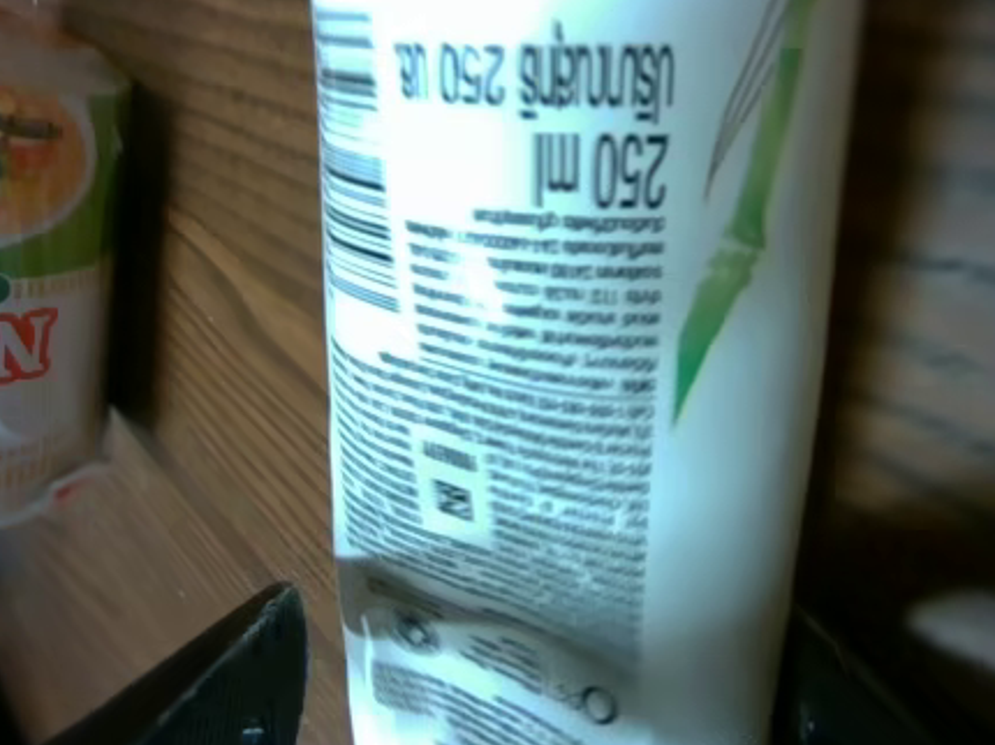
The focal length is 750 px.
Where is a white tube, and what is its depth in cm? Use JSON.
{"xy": [588, 86], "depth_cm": 6.1}
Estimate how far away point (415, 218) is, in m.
0.070
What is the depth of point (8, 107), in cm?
14.8
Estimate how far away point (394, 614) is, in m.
0.087
